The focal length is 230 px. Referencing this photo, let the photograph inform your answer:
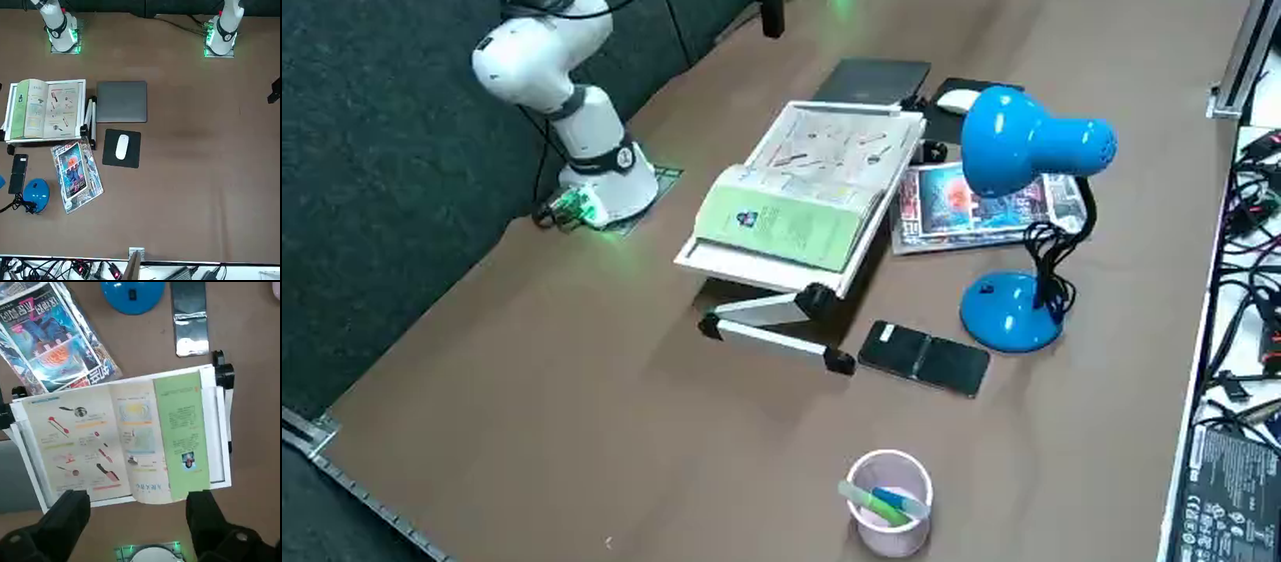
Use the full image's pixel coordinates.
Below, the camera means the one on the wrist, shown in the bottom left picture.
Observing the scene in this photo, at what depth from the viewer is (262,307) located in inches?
19.49

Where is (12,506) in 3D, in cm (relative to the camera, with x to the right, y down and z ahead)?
(-35.5, 23.6, 65.8)

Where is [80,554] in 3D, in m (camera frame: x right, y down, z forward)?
(-0.179, 0.402, 0.704)

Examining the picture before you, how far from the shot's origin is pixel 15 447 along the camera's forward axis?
610mm

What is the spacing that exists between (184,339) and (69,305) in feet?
0.862

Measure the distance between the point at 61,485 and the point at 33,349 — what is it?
0.984 ft

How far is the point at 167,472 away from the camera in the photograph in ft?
1.423

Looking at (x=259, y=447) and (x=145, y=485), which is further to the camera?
(x=259, y=447)

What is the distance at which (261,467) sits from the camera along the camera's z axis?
597mm

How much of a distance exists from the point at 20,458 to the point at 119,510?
0.303 m

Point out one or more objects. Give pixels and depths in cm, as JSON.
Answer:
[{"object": "book", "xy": [134, 445], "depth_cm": 43.3}, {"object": "glossy magazine", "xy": [41, 332], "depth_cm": 51.1}, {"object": "dark phone", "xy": [190, 314], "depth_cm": 50.3}]

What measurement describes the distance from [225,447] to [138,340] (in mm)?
306

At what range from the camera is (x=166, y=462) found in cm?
42.9

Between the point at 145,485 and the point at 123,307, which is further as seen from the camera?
the point at 123,307

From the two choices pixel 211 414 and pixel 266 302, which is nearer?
pixel 211 414

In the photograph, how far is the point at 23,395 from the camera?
55.8 cm

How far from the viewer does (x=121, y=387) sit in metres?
0.415

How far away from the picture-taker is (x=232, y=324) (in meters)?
0.509
